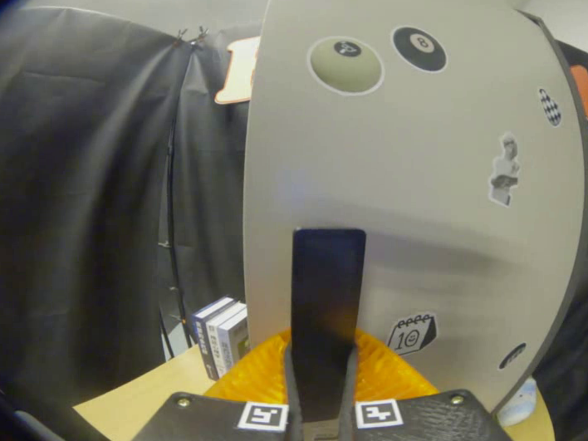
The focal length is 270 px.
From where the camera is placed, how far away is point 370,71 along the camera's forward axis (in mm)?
120

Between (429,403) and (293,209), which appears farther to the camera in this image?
(293,209)

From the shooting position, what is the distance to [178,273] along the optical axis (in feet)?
2.767

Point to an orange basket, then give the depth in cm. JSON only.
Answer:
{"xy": [384, 376], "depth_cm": 9.0}

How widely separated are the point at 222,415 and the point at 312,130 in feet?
0.453

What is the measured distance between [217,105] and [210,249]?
0.510m

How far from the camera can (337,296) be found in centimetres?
11.5

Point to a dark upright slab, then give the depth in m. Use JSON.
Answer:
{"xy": [327, 315], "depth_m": 0.115}

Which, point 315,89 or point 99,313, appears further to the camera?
point 99,313

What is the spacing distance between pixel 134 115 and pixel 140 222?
35.7cm

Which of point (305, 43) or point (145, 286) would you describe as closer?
point (305, 43)

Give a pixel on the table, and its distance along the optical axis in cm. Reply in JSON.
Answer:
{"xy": [153, 399], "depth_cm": 48.7}

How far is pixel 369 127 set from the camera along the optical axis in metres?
0.125

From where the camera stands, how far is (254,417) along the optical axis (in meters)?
0.062

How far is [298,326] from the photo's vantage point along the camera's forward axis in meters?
0.115

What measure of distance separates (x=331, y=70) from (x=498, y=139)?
11.1cm

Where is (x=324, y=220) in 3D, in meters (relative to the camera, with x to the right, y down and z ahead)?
(0.014, 0.000, 0.128)

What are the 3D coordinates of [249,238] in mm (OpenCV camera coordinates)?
(-21, 10, 129)

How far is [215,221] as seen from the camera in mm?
793

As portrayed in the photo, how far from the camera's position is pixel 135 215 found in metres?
0.704

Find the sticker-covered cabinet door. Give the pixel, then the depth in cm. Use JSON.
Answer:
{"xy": [417, 191], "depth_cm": 12.9}

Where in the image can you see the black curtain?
(61,207)
